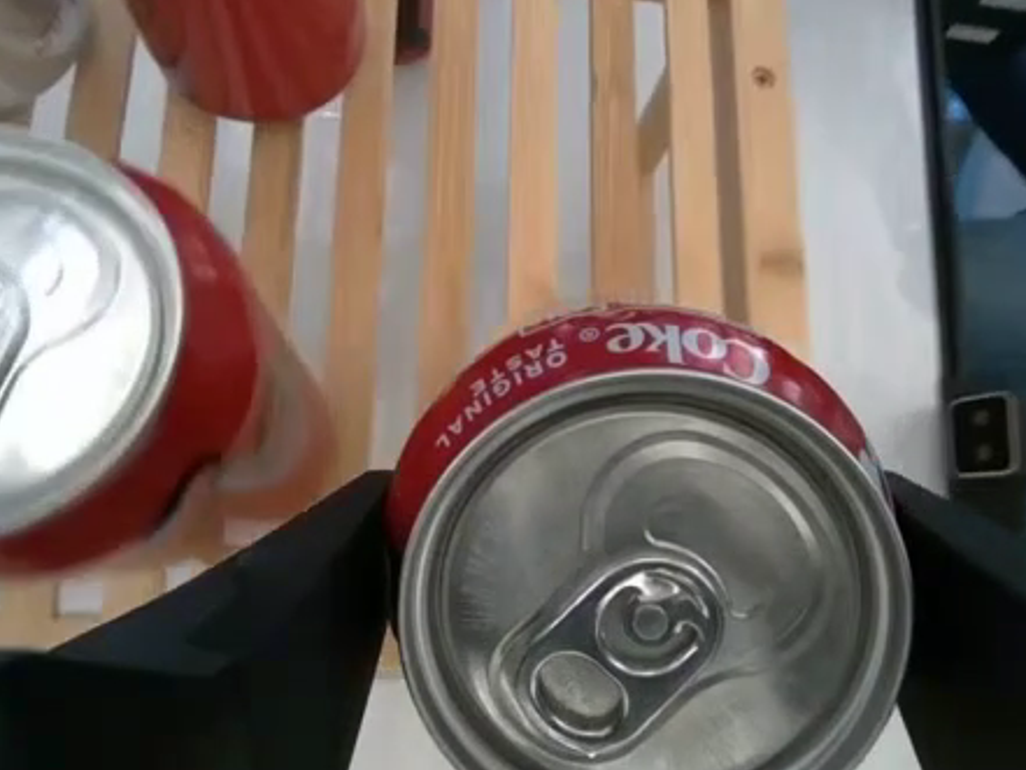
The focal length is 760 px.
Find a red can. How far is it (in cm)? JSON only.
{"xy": [250, 22], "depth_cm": 18.6}
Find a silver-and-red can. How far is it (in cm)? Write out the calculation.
Pixel: (38, 385)
Opposite edges: (50, 143), (50, 571)
Span in pixels = 571 − 143 = 428 px
Physical span ≈ 5.6 cm
Distance = focal length × physical span / span in pixels = 760 × 5.6 / 428 = 9.9 cm
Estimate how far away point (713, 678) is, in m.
0.085
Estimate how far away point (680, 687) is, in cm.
8.4
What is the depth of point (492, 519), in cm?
8.5
